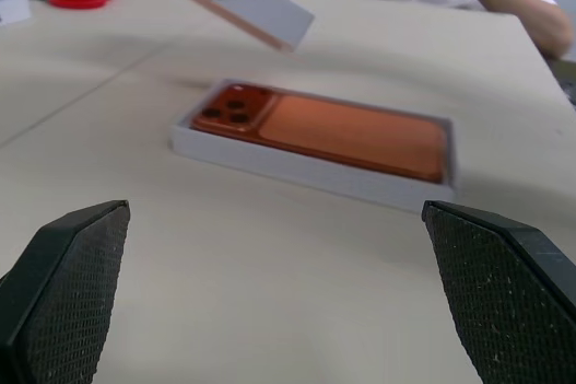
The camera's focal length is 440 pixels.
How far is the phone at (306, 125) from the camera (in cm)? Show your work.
Real size ≈ 15.3 cm
Edge pixels: (206, 105), (446, 153)
Apparent size = √((446 − 206)² + (153 − 105)²) = 245 px
Depth = focal length × real size / apparent size = 440 × 15.3 / 245 = 27.5 cm
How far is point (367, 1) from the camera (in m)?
0.729
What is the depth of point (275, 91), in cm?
31.4
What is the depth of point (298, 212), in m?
0.238
